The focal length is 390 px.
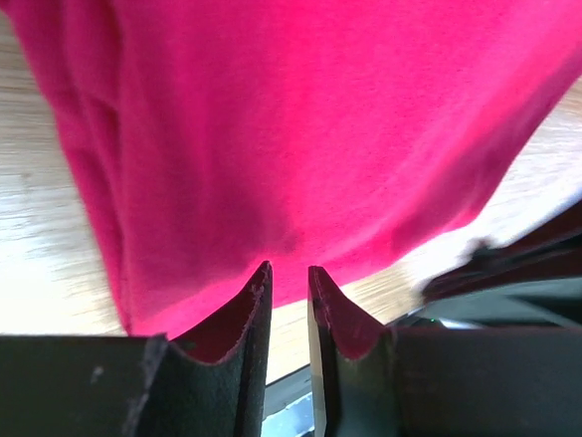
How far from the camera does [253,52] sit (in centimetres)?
9.1

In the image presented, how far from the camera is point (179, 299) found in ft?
0.452

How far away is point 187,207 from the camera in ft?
0.364

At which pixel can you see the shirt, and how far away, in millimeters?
(309, 119), 115 millimeters

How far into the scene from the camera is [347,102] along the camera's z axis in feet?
0.386

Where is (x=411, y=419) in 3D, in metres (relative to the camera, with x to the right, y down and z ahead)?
(0.010, 0.016, 0.031)

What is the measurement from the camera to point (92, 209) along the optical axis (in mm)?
103

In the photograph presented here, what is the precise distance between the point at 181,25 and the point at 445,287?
15.5 cm

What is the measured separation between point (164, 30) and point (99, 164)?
0.036 m

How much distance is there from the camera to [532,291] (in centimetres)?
17.0

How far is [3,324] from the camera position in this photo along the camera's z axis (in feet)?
0.398

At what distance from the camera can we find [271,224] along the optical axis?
0.139 meters

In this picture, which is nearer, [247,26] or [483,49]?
[247,26]

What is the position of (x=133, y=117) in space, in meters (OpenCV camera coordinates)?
(-0.034, -0.022, 0.085)

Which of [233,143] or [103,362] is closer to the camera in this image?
[103,362]

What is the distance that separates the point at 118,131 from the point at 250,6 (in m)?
0.039

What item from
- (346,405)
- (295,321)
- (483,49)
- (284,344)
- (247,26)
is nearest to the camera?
(346,405)
